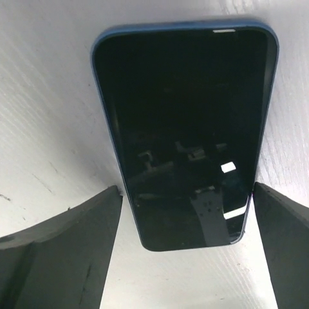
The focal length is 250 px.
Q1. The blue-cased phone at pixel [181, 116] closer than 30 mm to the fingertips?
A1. No

